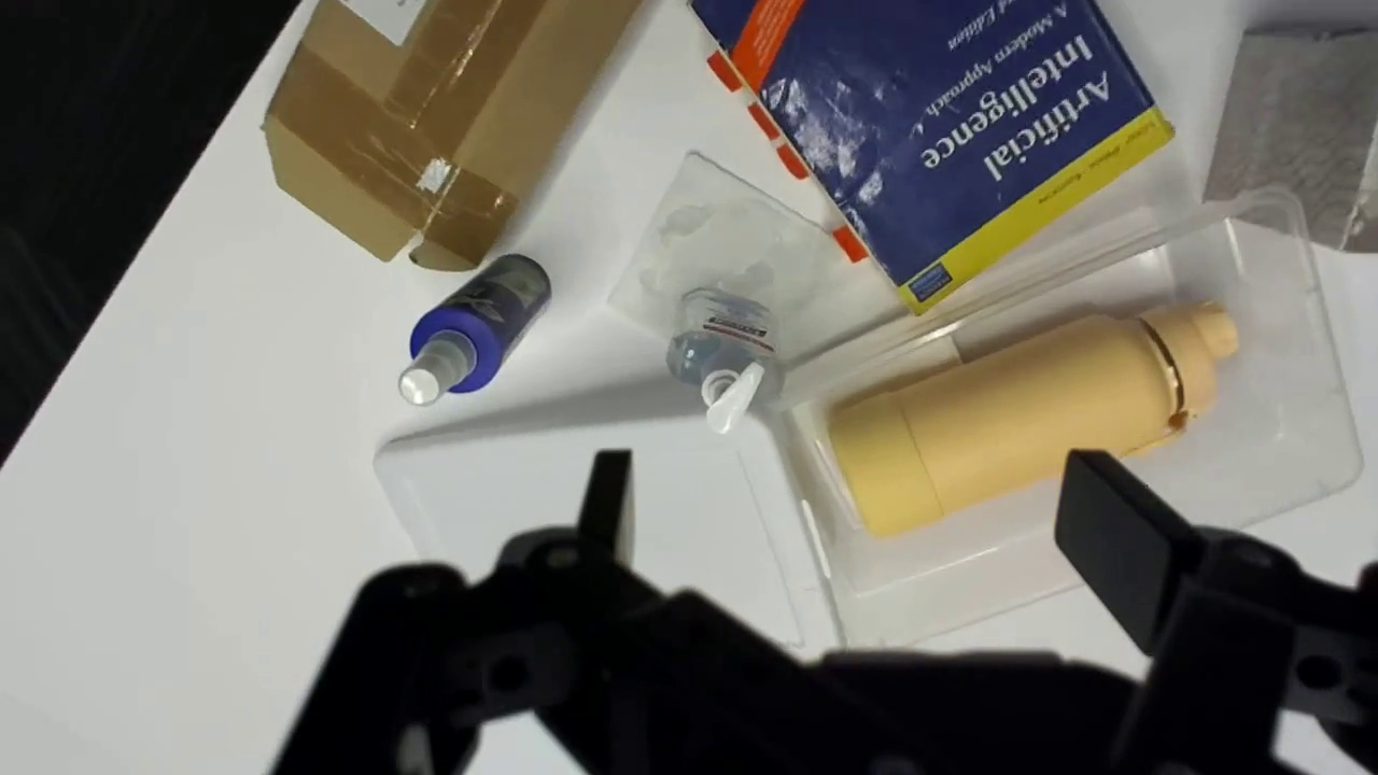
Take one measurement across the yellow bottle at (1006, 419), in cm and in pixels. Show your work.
Real size ≈ 27.3 cm
Edges: (838, 478), (1236, 341)
Apparent size = √((1236 - 838)² + (478 - 341)²) = 421 px
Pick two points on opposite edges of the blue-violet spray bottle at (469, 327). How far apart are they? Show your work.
Real size ≈ 4.7 cm
Edges: (447, 299), (500, 367)
Apparent size = √((500 - 447)² + (367 - 299)²) = 86 px
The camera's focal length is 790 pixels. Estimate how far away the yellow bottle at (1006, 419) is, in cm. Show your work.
Distance from the camera = focal length × real size / apparent size = 790 × 27.3 / 421 = 51.2 cm
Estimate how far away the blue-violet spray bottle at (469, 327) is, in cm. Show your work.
Distance from the camera = focal length × real size / apparent size = 790 × 4.7 / 86 = 43.2 cm
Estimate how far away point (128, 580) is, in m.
0.676
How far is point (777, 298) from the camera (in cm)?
55.9
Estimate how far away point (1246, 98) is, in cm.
47.9
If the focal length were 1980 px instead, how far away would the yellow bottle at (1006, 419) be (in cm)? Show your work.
Distance from the camera = focal length × real size / apparent size = 1980 × 27.3 / 421 = 128.4 cm
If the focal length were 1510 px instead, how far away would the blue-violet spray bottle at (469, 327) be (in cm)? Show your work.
Distance from the camera = focal length × real size / apparent size = 1510 × 4.7 / 86 = 82.5 cm
